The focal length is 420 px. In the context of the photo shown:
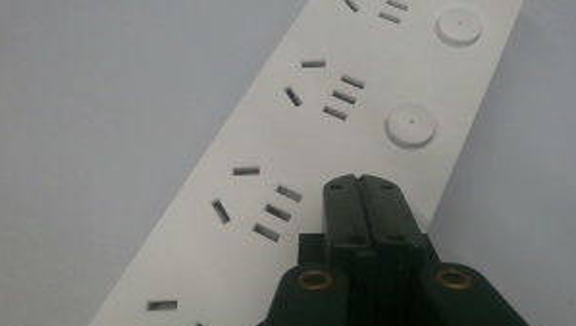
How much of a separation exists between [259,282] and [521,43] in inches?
5.87

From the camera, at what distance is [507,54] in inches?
6.75

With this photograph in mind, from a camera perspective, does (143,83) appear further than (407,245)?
Yes

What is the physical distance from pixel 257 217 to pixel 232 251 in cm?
1.1

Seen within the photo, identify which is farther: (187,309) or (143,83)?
(143,83)

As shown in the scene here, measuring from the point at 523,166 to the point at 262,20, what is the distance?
0.122 m

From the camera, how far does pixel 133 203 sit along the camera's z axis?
15.3 cm

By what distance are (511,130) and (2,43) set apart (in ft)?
0.701

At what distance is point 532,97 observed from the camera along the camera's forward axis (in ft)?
0.532

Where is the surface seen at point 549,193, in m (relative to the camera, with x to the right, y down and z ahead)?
(0.095, 0.011, 0.145)

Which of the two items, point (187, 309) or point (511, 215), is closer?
point (187, 309)

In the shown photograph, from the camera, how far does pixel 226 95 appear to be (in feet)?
0.560

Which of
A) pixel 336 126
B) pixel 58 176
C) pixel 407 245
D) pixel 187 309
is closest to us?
pixel 407 245

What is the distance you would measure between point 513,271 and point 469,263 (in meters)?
0.015

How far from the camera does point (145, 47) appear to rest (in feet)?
0.602

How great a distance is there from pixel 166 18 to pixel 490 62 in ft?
0.442

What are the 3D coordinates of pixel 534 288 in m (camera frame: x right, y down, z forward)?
(0.082, 0.041, 0.132)

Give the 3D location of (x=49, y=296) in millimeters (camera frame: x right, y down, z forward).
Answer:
(-79, 44, 140)

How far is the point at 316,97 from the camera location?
13.1cm

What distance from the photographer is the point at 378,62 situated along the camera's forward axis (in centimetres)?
13.5

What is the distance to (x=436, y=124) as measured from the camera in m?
0.124

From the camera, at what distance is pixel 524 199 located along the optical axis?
145 millimetres

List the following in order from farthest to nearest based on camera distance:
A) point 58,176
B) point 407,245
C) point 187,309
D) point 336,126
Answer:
point 58,176 → point 336,126 → point 187,309 → point 407,245
